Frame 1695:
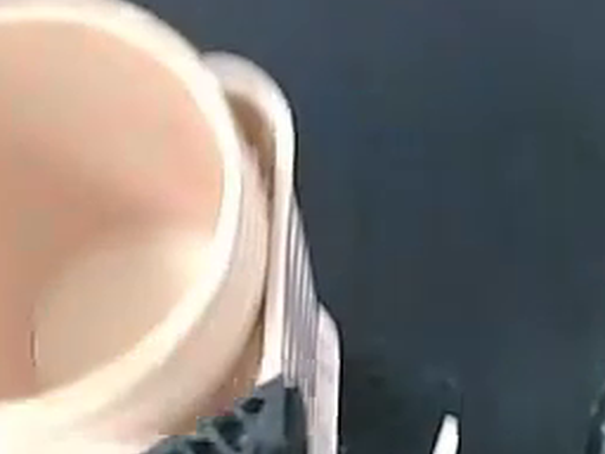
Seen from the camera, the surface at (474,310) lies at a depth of 33.7 cm.
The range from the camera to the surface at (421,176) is 35.3 cm.
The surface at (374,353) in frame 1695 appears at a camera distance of 33.6 cm.
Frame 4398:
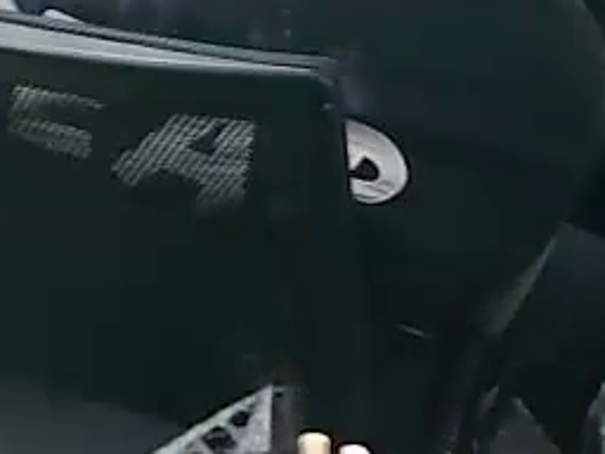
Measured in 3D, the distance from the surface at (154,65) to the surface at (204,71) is 2.1 cm.
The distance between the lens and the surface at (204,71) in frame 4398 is 46.3 cm.
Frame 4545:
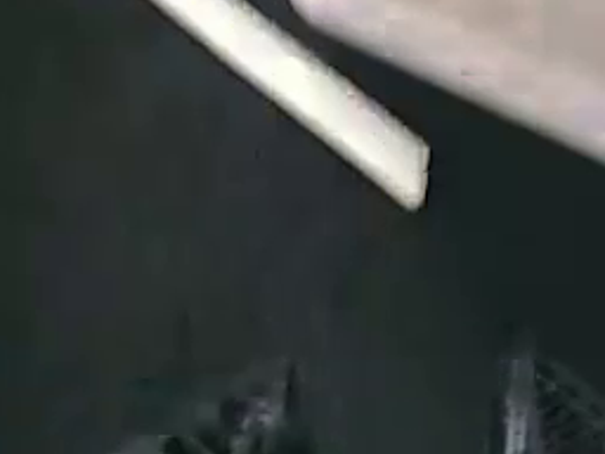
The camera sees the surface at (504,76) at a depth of 22.9 cm.
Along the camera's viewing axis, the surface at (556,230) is 22.1 cm out.
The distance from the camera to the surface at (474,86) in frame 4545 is 23.0 cm.
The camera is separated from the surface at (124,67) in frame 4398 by 46.4 cm.
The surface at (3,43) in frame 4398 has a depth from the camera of 46.5 cm.
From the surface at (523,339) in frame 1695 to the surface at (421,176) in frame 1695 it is 6.4 cm.
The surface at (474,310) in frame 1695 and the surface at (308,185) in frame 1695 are 6.9 cm apart.
